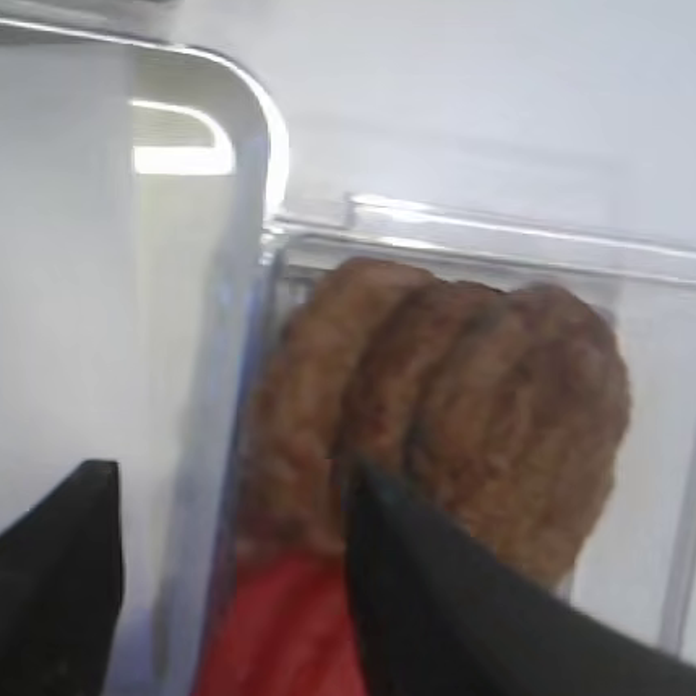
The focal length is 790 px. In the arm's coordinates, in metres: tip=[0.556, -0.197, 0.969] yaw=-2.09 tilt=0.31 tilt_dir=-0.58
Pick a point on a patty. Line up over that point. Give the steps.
Patty: at (299, 393)
Where the gripper would land: (230, 455)
Error right in the picture ≈ 0.017 m
Error up in the picture ≈ 0.019 m
Picture right, in the arm's axes = (cos(yaw), sin(yaw)) = (cos(-2.09), sin(-2.09)) = (-0.496, -0.868)
Picture up, in the arm's axes = (-sin(yaw), cos(yaw)) = (0.868, -0.496)
Move = error right · picture right + error up · picture up = 0.017 · (-0.496, -0.868) + 0.019 · (0.868, -0.496) = (0.008, -0.024) m
Goal = tip + move = (0.556, -0.197) + (0.008, -0.024) = (0.564, -0.221) m
Distance to move = √(0.008² + (-0.024)²) = 0.025 m
Lined up to begin with (within 0.02 m)? 0.025 ≥ 0.02, so no
